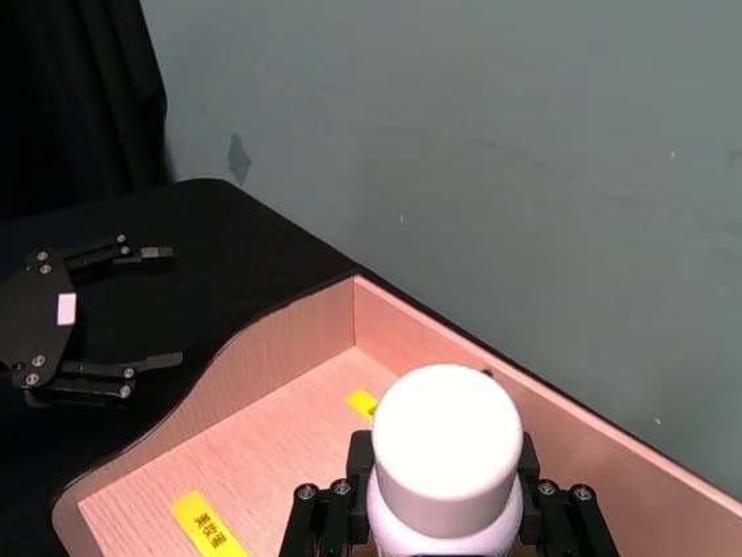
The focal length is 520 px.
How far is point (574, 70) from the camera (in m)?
0.341
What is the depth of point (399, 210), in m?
0.527
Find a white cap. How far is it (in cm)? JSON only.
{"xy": [448, 428], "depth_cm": 11.8}
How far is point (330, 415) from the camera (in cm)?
29.5
